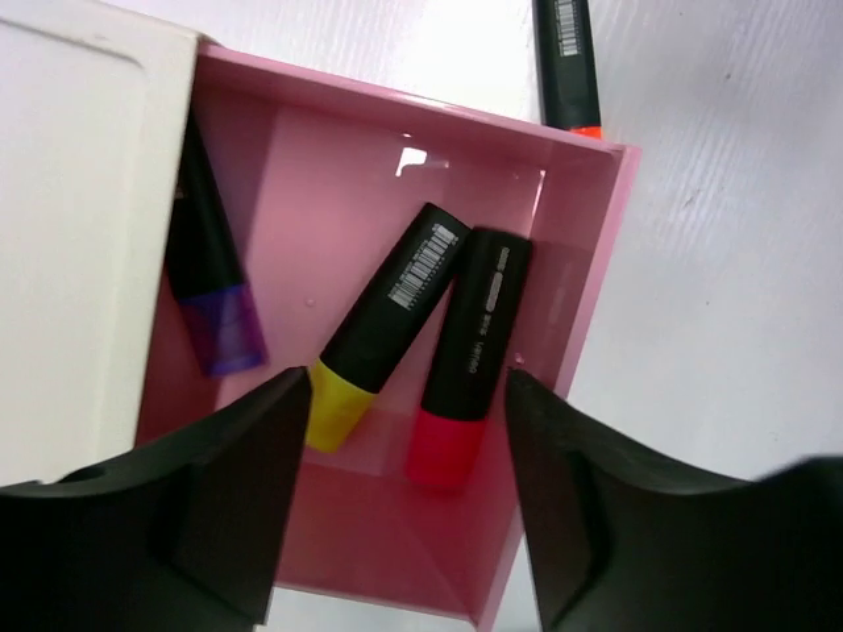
Distance from the fingertips to the orange highlighter at (563, 23): 199 mm.
To line up with the pink drawer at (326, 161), the gripper must shift left.
For the fingertips to be even with the pink drawer, the arm must advance 85 mm.
The fingertips would come level with the yellow highlighter at (385, 321) after a forward move of 40 mm.
